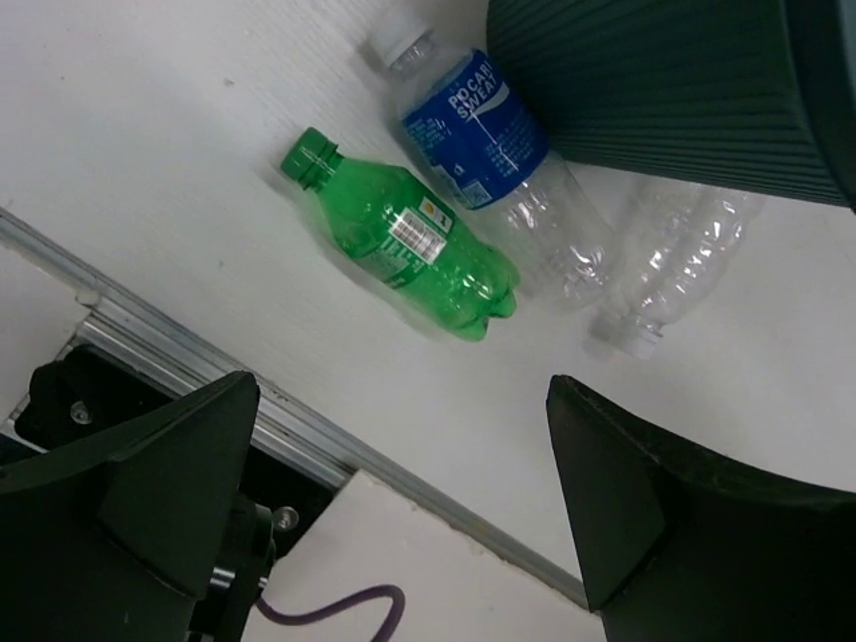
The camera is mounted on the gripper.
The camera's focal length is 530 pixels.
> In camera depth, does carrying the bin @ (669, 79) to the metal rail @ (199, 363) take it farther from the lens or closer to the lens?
farther
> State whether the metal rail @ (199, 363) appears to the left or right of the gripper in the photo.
left
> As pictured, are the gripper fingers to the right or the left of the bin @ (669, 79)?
left
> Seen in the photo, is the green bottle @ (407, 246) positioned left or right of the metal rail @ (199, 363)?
right
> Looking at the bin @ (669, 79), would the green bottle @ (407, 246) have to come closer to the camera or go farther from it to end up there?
closer
